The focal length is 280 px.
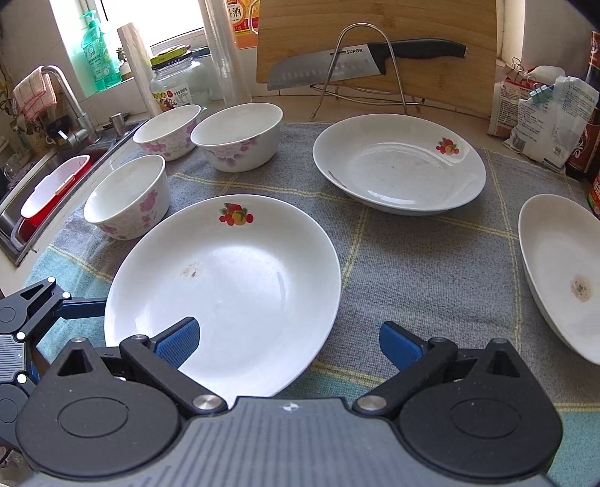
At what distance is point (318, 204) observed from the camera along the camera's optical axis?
0.26 meters

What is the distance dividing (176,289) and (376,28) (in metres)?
0.37

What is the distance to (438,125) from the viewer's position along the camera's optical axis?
0.27m

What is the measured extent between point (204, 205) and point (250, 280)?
0.278 ft

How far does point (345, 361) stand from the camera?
0.567ft

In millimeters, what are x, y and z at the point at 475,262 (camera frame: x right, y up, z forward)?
(155, -6, 197)

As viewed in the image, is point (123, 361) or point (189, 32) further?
point (189, 32)

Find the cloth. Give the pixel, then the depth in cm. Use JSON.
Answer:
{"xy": [413, 263], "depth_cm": 20.8}

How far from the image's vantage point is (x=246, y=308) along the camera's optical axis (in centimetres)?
19.4

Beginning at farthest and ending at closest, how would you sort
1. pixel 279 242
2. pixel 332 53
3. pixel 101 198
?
pixel 332 53
pixel 101 198
pixel 279 242

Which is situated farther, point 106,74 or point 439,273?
point 106,74

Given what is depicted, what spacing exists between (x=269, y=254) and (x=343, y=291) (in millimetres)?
64

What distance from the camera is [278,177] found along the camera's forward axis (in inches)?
11.75

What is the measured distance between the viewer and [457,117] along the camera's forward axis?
1.162 ft

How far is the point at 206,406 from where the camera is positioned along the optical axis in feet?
0.18

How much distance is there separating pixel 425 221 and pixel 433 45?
0.759ft

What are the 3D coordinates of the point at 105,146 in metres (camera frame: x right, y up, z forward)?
(-0.441, 0.259, 0.519)

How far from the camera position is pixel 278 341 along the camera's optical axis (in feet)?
0.56
